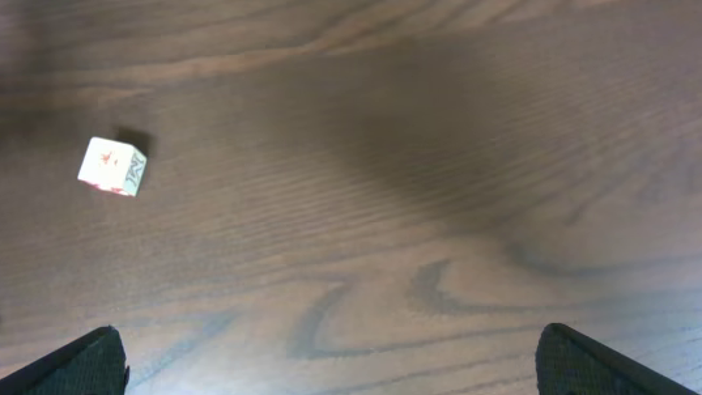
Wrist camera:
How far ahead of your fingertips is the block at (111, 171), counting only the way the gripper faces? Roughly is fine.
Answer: Around 8 in to go.
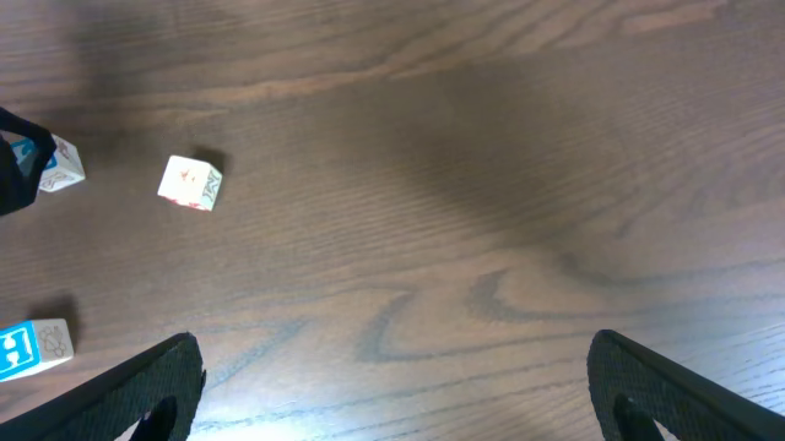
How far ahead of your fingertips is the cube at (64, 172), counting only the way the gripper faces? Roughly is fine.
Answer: Around 8 in to go.
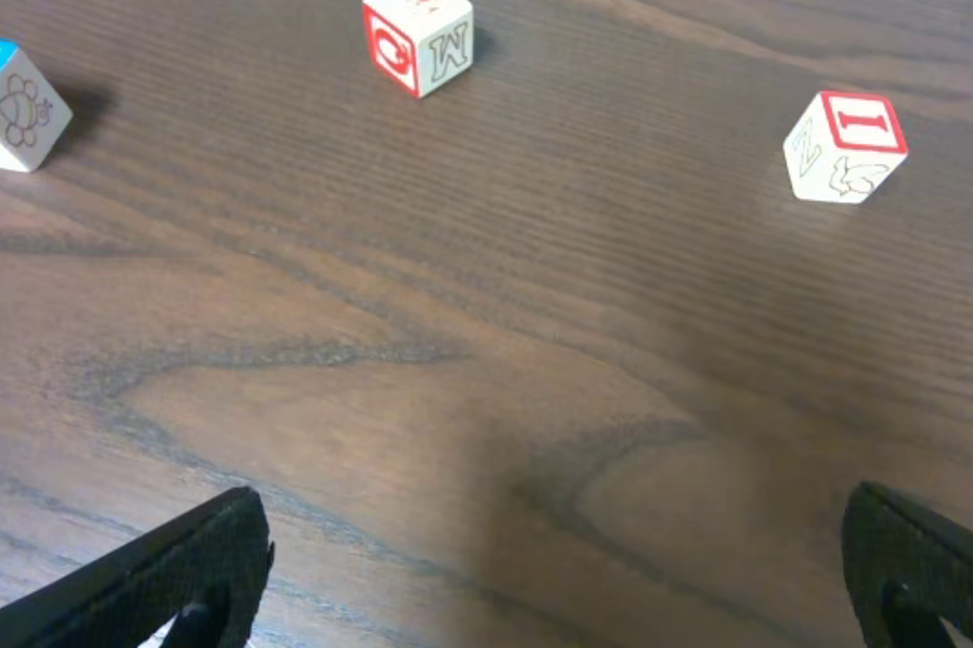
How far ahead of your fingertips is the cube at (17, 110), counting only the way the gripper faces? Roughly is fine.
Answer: Around 5 in to go.
